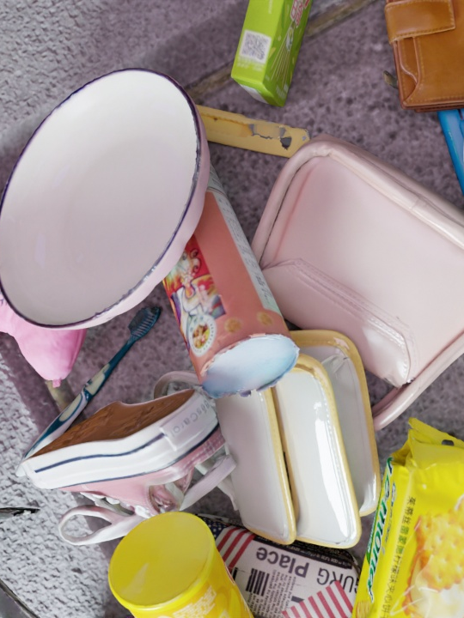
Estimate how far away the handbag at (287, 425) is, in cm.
61.0
